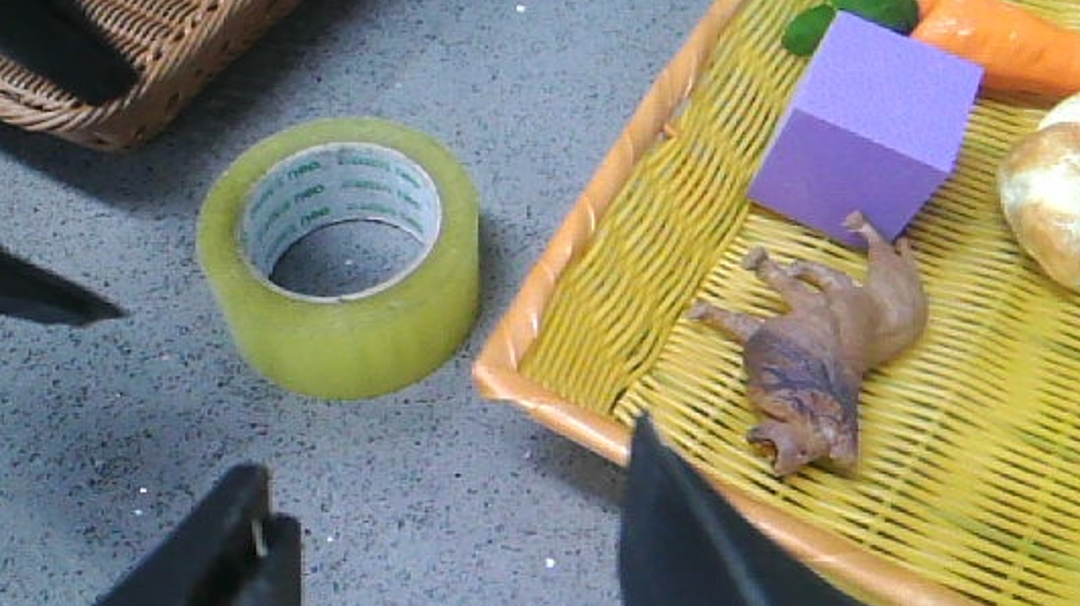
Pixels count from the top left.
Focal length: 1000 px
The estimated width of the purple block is 61 mm.
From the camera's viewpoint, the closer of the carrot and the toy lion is the toy lion.
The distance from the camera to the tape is 363 mm.
